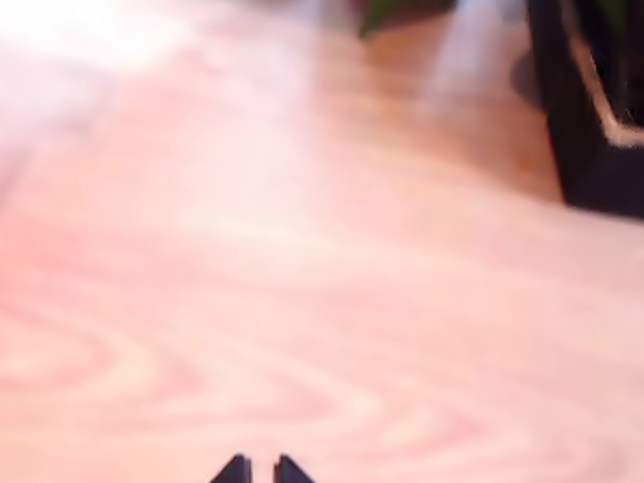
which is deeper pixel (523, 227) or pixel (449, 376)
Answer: Probably pixel (523, 227).
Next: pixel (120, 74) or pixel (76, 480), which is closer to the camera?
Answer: pixel (76, 480)
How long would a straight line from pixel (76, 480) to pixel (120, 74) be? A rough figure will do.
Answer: About 0.18 m apart.
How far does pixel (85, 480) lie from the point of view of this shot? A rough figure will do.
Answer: Pixel (85, 480) sits about 0.23 m away.
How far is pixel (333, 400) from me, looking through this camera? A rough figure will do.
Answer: Roughly 0.26 m.
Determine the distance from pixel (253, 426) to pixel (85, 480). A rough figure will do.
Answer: I get 0.05 m.
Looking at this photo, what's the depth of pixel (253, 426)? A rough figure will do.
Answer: Looks like 0.25 m.
